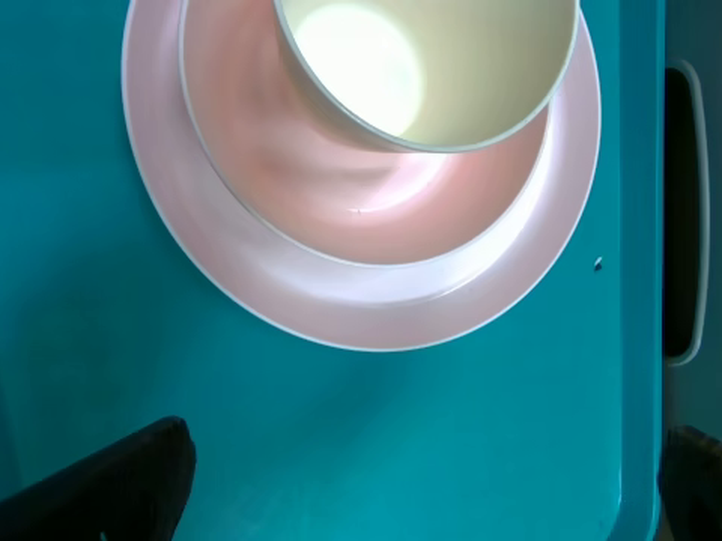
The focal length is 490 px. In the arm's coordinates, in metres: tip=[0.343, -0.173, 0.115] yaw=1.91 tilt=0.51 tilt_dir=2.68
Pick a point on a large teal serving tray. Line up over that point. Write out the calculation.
Large teal serving tray: at (479, 438)
Spot straight below the gripper: (327, 331)
Gap right in the picture ≈ 0.078 m
Gap up in the picture ≈ -0.065 m
Picture right, in the arm's axes = (cos(yaw), sin(yaw)) = (cos(1.91), sin(1.91)) = (-0.333, 0.943)
Picture up, in the arm's axes = (-sin(yaw), cos(yaw)) = (-0.943, -0.333)
Move = gap right × picture right + gap up × picture up = 0.078 × (-0.333, 0.943) + (-0.065) × (-0.943, -0.333) = (0.035, 0.095) m
Goal = tip + move = (0.343, -0.173) + (0.035, 0.095) = (0.378, -0.078) m
Length of the move = √(0.035² + 0.095²) = 0.101 m
Already lined up (within 0.02 m)? 0.101 ≥ 0.02, so no
